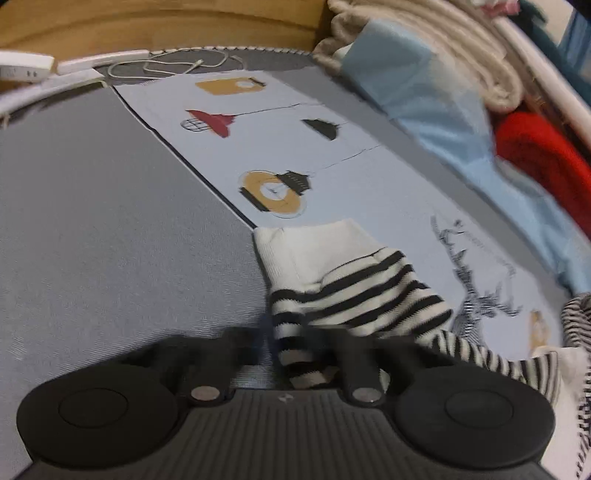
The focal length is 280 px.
need distance the patterned pale-blue sheet seen at 281,148 to the grey mattress seen at 92,222

I get 215 mm.

What's the camera's distance to the grey mattress seen at 92,222?

That's 168 mm.

how far between the point at 468,183 and the point at 428,373

Roughly 555 mm.

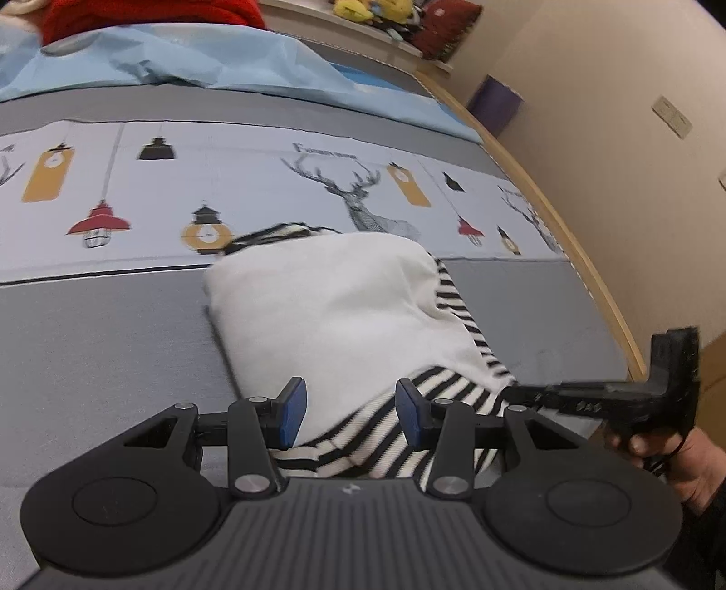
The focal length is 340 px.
need distance the folded white-and-black-striped knit garment seen at 344,312 to the point at 219,376

I get 128 mm.

What's the camera's distance to the folded white-and-black-striped knit garment seen at 344,312?

That's 242 mm.

how far between the point at 453,83 and the grey bed seen at 105,344

Roughly 1640 mm.

